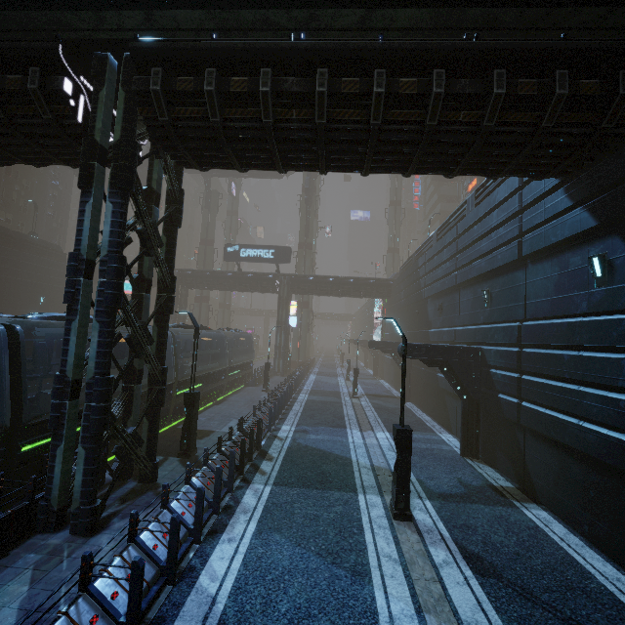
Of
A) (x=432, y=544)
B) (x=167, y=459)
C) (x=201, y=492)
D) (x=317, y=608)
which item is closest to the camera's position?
(x=317, y=608)

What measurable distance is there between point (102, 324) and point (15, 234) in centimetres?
3679

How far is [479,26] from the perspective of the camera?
23.0ft

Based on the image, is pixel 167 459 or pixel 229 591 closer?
pixel 229 591

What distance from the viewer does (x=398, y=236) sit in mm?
57906

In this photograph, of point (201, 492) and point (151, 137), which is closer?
point (201, 492)

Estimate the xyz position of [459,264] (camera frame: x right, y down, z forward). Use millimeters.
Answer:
(8113, -2668, 17250)

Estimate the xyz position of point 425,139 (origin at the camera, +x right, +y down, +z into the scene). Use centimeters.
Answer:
(285, -438, 789)

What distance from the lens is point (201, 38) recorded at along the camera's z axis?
748 cm

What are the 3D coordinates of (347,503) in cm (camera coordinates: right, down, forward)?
(105, 578, 946)

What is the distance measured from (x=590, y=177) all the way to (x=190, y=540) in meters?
13.8

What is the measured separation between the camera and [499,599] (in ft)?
20.4

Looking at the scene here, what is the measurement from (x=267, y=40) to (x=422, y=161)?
5012 millimetres

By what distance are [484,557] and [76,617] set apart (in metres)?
8.18

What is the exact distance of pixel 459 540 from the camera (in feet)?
26.2

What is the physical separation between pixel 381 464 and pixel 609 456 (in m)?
7.18

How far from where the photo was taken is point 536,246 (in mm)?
10695

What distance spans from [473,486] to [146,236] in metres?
13.5

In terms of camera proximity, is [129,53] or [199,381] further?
[199,381]

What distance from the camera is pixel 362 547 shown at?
7.50 m

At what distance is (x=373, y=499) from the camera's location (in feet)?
32.1

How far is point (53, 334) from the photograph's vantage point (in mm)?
11648

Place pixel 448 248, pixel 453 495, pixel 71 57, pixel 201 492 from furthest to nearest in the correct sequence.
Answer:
pixel 448 248, pixel 453 495, pixel 71 57, pixel 201 492
